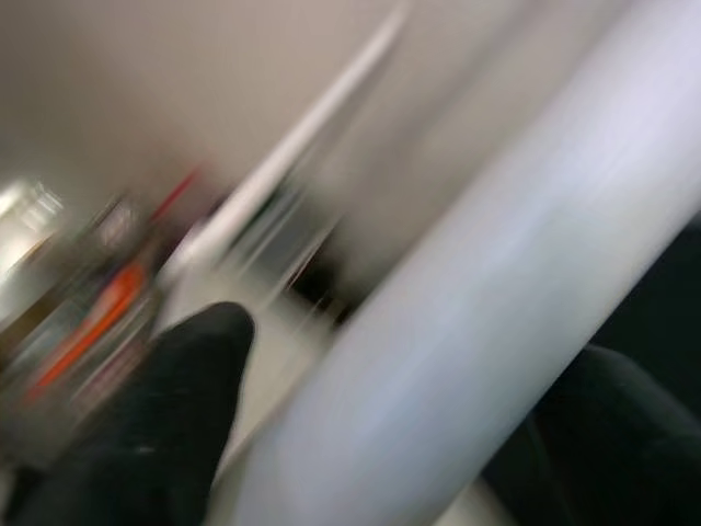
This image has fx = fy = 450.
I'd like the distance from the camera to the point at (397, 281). approx. 3.2 in
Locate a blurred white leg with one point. (493, 297)
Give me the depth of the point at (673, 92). approx. 2.8 in
